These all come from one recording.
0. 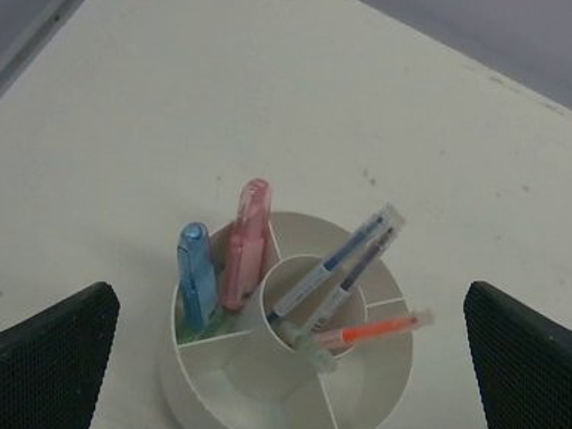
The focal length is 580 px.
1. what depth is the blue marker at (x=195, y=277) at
about 32.3 centimeters
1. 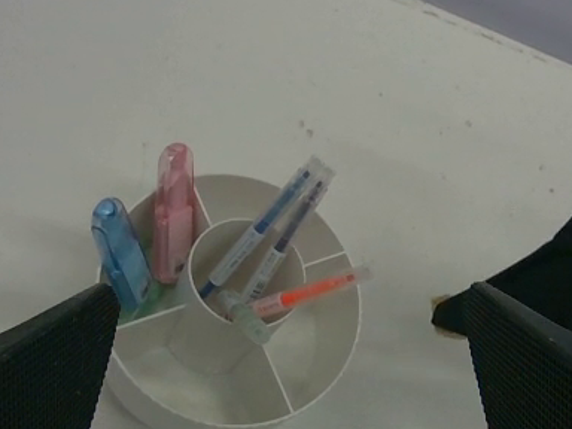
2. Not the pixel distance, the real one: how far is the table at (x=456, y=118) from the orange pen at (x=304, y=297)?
about 36.0 centimeters
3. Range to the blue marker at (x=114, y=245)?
about 29.5 centimeters
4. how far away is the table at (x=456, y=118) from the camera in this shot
about 58.2 centimeters
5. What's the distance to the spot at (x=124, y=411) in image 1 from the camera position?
about 36.1 centimeters
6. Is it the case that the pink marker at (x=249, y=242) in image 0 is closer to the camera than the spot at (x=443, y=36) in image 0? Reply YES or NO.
YES
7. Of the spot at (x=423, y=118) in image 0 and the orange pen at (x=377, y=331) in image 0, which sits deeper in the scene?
the spot at (x=423, y=118) in image 0
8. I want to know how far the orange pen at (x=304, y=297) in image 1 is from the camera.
about 29.2 centimeters
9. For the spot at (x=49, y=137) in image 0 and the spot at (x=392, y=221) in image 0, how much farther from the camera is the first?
about 15.3 centimeters
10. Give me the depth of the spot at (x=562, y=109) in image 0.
about 68.3 centimeters
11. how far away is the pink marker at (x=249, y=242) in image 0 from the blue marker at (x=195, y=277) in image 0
about 4.4 centimeters
